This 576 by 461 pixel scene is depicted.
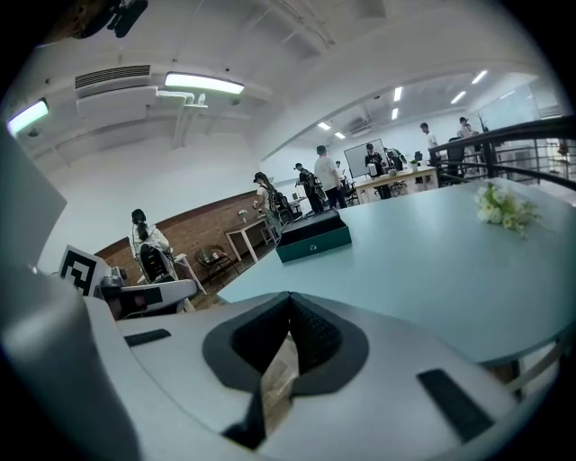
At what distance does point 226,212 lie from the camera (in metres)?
2.866

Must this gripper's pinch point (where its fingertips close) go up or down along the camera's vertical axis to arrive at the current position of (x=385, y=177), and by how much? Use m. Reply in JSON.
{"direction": "up", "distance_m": 0.808}

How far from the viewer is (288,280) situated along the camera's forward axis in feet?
1.101

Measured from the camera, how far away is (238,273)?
2.305 meters

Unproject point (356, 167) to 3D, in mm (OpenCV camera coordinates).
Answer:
(2018, -1822, 3611)

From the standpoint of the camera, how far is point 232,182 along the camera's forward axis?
2.956 meters

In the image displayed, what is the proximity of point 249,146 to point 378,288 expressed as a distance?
13.637 ft

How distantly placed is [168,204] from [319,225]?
2776mm

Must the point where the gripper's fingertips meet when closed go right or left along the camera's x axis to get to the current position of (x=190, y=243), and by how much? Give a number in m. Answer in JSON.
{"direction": "left", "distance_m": 1.878}

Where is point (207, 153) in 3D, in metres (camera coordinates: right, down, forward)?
(-1.814, -1.665, 2.546)

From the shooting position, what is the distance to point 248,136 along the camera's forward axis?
3.245 meters

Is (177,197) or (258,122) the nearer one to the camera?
(177,197)

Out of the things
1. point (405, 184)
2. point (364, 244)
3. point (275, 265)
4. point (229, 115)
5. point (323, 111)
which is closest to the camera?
point (364, 244)

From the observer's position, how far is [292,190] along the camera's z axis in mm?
4586

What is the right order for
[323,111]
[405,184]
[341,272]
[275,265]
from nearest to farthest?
1. [341,272]
2. [275,265]
3. [323,111]
4. [405,184]

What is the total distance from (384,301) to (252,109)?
400.3 cm

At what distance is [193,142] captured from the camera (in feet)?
7.627

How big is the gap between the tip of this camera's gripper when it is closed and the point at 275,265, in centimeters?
35.1

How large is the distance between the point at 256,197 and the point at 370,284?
355.8 cm

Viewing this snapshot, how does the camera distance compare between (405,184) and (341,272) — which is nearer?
(341,272)

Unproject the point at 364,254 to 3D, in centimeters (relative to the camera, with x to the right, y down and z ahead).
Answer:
(18.8, 6.5, 31.3)

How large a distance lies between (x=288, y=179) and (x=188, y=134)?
3074 mm

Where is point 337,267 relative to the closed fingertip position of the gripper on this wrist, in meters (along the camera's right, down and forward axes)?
(0.124, 0.041, 0.201)

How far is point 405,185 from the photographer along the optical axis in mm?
3721

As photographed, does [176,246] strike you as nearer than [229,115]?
Yes

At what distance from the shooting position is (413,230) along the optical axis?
0.306 meters

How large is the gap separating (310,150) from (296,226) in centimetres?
609.6
